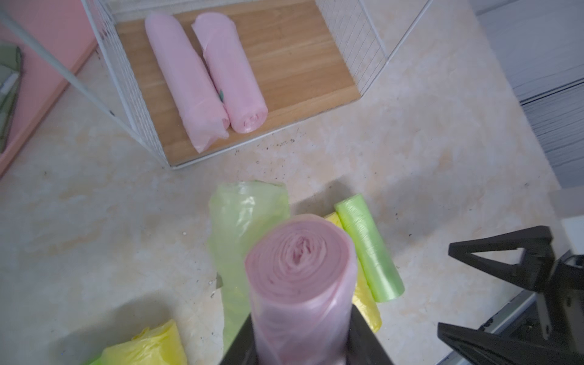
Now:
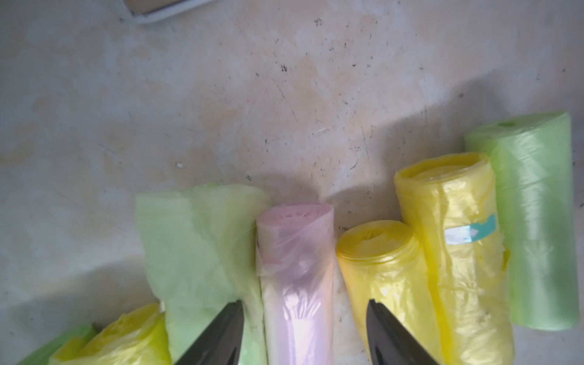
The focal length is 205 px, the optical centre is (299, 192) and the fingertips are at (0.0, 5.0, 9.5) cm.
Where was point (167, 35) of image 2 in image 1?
[184, 172]
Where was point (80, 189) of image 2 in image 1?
[122, 252]
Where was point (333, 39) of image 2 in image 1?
[265, 168]
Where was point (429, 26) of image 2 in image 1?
[308, 160]
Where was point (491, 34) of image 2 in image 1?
[337, 161]
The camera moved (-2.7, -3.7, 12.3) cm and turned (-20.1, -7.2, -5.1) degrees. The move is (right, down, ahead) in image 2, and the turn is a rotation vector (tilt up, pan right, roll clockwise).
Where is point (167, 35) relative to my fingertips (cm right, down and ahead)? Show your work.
Match in image 1: (184, 172)
Lens distortion: small, but non-square pixels can throw off triangulation
Depth ≈ 11.8 cm
Right of the camera ≈ -7.6 cm
Down from the camera ≈ -8.5 cm
Offset = (right, down, depth) - fingertips = (-7.6, -8.5, 11.8) - (0.0, 5.0, 9.5) = (-7.6, -13.5, 2.3) cm
Would the fingertips close on that exact spot? no
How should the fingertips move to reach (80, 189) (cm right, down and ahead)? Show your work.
Match in image 1: (122, 252)
Lens distortion: small
With the camera's turn undone = (122, 252) rotated by (20.1, 7.2, 5.1) degrees = (165, 163)
Disparity in x = 165 - 80 = 85 px
Pixels from centre = 165 - 299 = -134 px
Depth = (focal length * move right - pixels from centre * move ahead) / disparity = (205 * (-2.7) - (-134) * 12.3) / 85 = (-553.5 - (-1648.2)) / 85 = 1094.7 / 85 = 12.9 cm
Right of the camera = (x - centre x) * depth / focal length = (80 - 299) * 12.9 / 205 = -13.8 cm
Down from the camera = (y - centre y) * depth / focal length = (189 - 192) * 12.9 / 205 = -0.2 cm
Offset = (right, down, depth) - fingertips = (-13.8, -0.2, 12.9) - (0.0, 5.0, 9.5) = (-13.8, -5.2, 3.4) cm
Would the fingertips close on that exact spot? no
